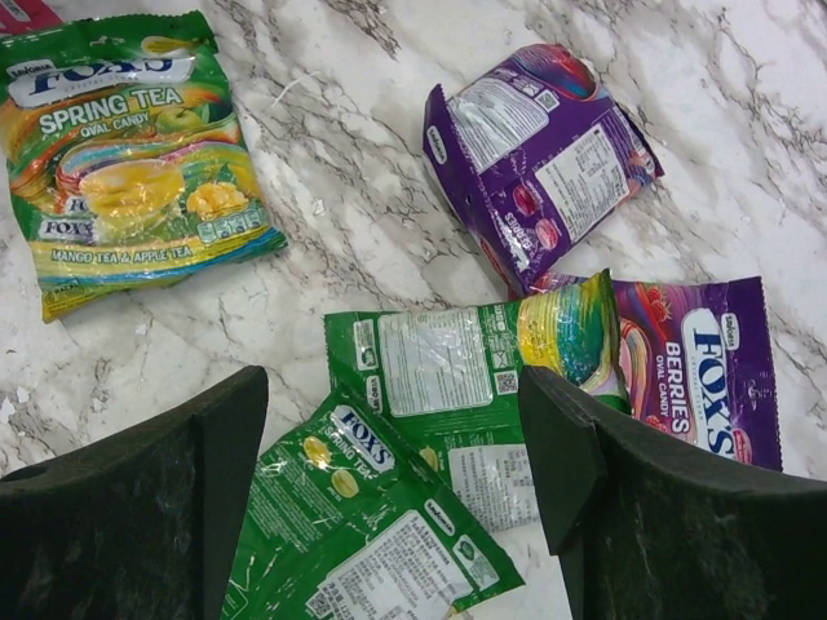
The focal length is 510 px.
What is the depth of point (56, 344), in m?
0.276
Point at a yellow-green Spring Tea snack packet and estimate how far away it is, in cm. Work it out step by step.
Location: (136, 193)
Edge pixels: (10, 184), (237, 116)
Size in pixels = sqrt((237 - 10)^2 + (184 - 116)^2) = 237 px
Actual size: about 12.2 cm
Distance from the camera = focal length * actual size / size in pixels = 510 * 12.2 / 237 = 26.3 cm
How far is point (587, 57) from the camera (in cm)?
36.0
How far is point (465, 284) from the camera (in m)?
0.318
